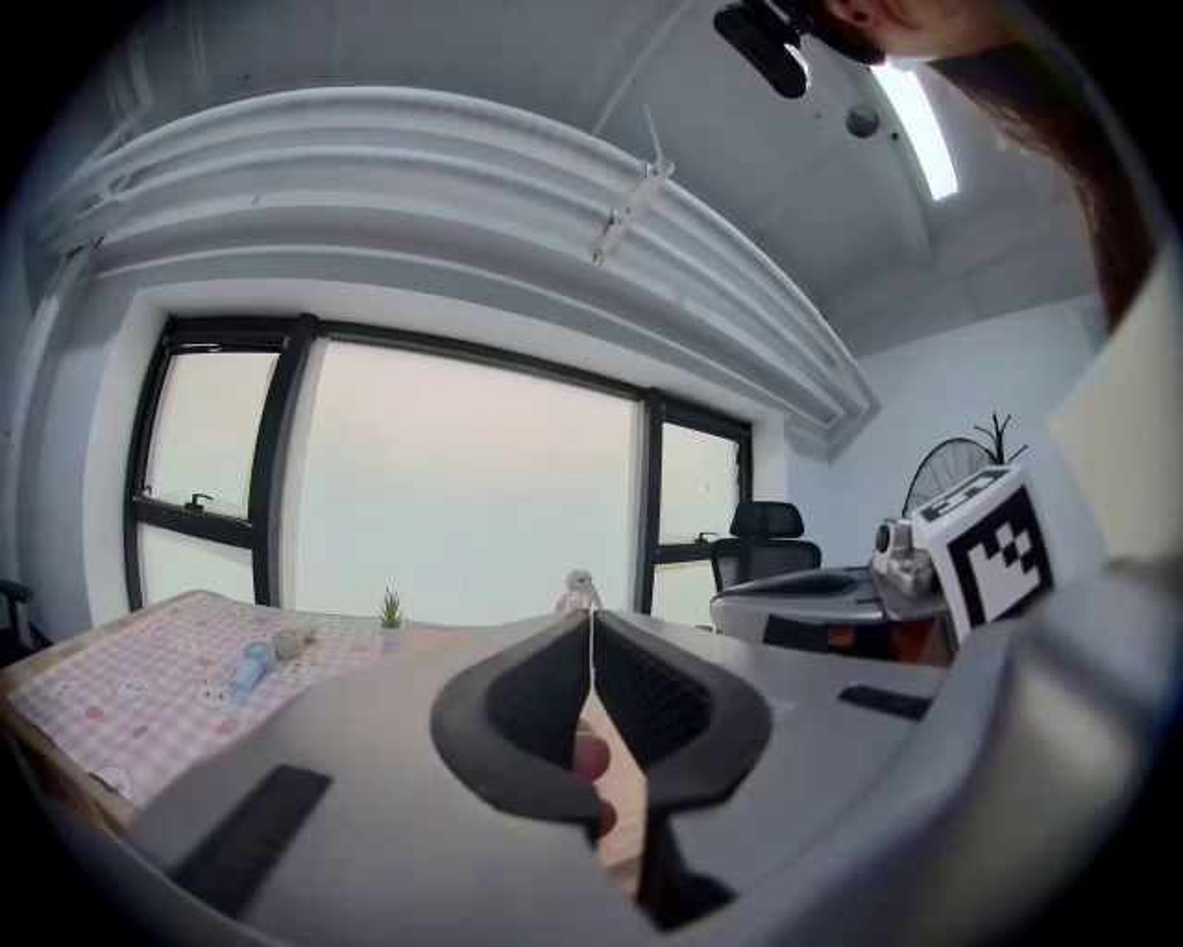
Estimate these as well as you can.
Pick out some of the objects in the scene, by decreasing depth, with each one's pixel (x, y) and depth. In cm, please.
1. black office chair: [766, 541], 117.1 cm
2. small white figurine: [581, 594], 80.7 cm
3. green potted plant: [390, 614], 56.4 cm

